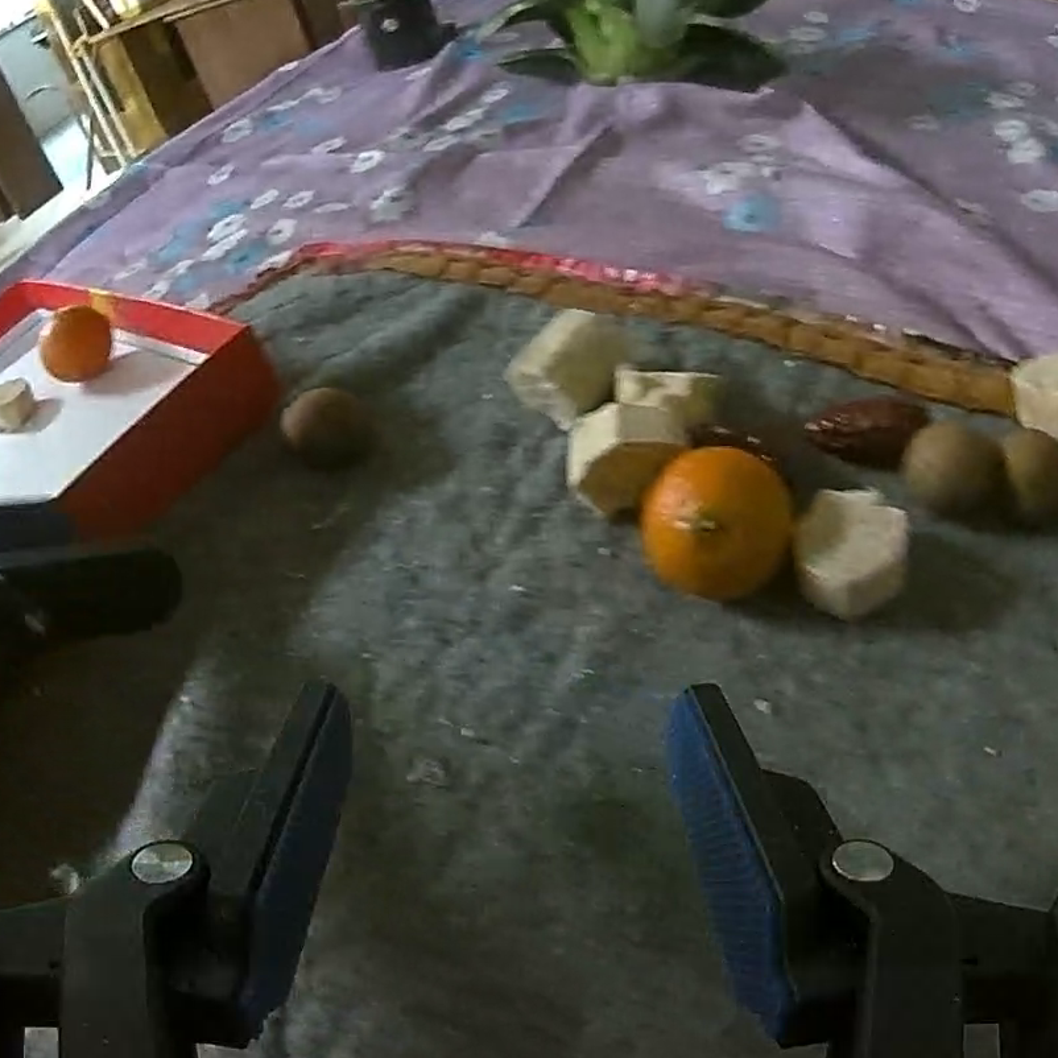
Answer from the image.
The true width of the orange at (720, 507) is 3.4 cm.
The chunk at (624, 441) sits 18.9 cm from the camera.
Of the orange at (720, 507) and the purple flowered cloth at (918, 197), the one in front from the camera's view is the orange.
